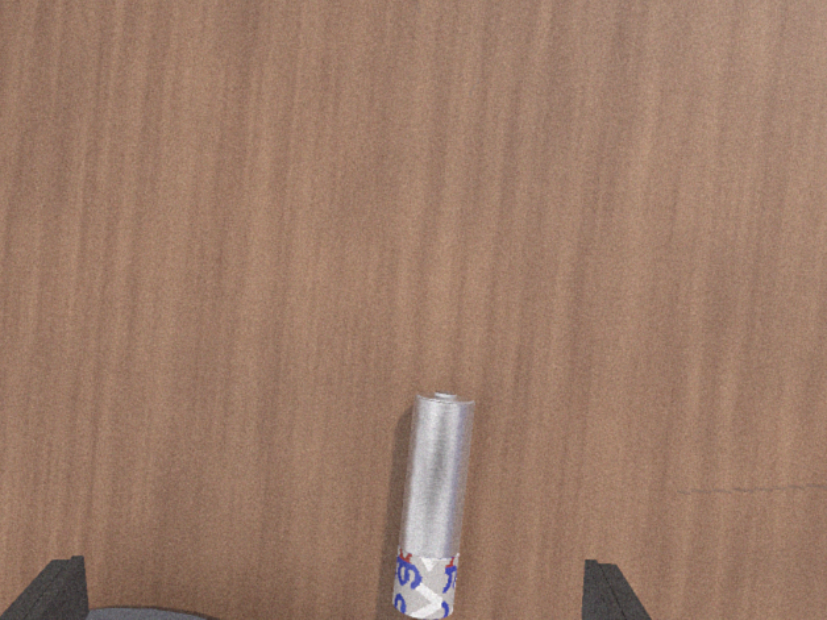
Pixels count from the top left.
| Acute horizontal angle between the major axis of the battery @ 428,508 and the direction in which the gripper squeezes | 84° |
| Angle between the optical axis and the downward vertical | 7° |
